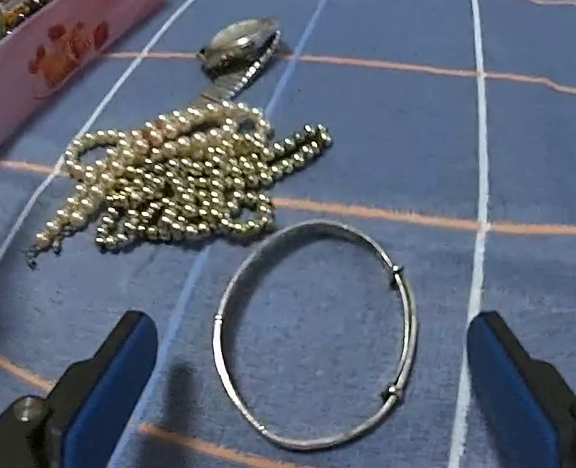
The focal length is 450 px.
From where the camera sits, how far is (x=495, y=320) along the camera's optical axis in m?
0.101

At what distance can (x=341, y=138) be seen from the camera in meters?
0.176

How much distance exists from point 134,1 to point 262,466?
10.51 inches

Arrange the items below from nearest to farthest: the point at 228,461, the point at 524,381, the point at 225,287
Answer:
1. the point at 524,381
2. the point at 228,461
3. the point at 225,287

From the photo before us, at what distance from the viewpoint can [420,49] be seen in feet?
0.666

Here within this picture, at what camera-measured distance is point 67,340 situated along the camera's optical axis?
0.453 ft

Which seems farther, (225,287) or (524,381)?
(225,287)

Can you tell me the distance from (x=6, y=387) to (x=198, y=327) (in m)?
0.075

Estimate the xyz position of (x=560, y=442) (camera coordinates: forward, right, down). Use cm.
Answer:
(6.2, 4.7, 3.8)

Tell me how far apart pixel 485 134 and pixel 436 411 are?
113 millimetres

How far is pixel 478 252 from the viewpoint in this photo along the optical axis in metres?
0.138

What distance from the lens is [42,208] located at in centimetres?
17.5

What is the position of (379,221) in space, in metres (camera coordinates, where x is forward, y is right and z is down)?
(0.152, 0.031, -0.004)

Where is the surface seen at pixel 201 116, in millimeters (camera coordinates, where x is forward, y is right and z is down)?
(179, -36, -48)

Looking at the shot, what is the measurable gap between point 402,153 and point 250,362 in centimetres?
9.7

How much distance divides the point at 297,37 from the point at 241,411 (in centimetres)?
18.5

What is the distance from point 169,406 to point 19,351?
0.062 m

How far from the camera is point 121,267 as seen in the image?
0.154 metres

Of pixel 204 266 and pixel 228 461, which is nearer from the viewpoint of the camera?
pixel 228 461

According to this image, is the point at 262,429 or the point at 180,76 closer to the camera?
the point at 262,429

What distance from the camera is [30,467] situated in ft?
0.187

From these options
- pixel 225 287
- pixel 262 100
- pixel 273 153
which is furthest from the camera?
pixel 262 100

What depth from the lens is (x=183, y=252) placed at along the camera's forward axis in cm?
15.5
